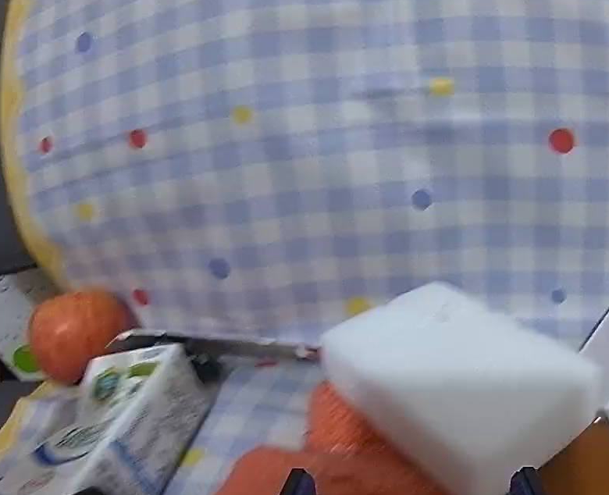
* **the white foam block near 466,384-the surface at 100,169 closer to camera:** The white foam block near 466,384.
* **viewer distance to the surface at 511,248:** 270 mm.
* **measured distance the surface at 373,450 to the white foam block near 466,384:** 47 mm.
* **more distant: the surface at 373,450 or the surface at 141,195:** The surface at 141,195.
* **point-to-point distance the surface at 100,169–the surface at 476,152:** 234 mm.
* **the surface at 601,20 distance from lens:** 215 mm.
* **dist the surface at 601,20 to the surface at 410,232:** 173 mm.
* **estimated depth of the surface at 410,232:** 279 mm.
